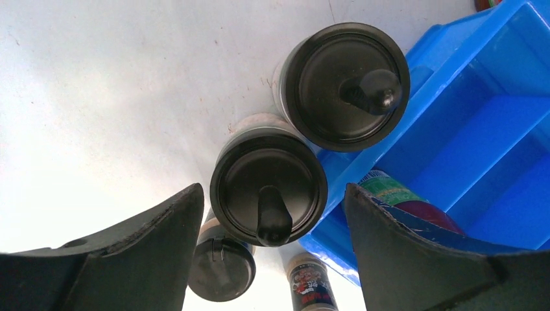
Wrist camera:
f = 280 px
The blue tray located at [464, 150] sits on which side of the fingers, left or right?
right

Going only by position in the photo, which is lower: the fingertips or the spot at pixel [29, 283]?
the spot at pixel [29, 283]

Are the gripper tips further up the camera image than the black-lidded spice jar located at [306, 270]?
yes

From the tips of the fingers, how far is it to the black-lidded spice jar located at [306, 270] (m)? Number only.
0.142

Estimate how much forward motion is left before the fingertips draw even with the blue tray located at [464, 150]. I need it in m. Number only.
0.068

